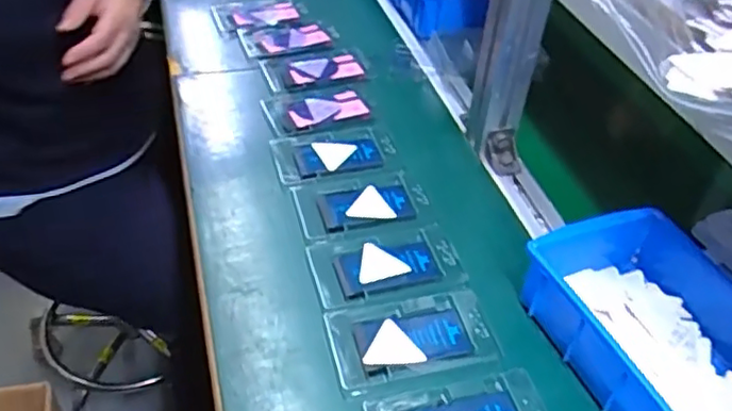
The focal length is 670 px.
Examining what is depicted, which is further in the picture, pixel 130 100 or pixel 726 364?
pixel 130 100

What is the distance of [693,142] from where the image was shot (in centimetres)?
141.3

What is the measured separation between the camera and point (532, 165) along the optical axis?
1.47 meters

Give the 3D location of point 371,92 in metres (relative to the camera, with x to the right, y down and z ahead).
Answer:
(0.007, -0.128, 0.758)

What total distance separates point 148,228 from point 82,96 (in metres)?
0.19

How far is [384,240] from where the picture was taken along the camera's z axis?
600mm

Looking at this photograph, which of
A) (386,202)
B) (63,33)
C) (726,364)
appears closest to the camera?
(726,364)

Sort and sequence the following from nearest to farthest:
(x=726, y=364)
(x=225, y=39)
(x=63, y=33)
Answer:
(x=726, y=364) < (x=63, y=33) < (x=225, y=39)

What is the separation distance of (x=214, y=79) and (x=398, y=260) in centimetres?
34.8

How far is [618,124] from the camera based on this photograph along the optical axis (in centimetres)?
139.6

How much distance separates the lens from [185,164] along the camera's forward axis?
682 mm

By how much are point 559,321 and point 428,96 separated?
13.55 inches

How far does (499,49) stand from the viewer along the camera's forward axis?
623mm

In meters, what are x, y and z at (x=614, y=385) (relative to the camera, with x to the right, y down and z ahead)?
(0.170, 0.124, 0.462)

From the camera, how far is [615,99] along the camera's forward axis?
4.431 ft

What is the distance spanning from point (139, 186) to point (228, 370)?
46.0 cm

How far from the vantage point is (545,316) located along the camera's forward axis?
521 mm

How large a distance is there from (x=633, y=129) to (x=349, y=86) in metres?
0.86

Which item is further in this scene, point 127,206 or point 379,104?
point 127,206

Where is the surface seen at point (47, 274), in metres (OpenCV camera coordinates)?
(-0.417, 0.090, 0.878)

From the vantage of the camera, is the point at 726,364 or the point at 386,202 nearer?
the point at 726,364

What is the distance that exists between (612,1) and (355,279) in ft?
0.95

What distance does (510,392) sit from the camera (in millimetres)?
490
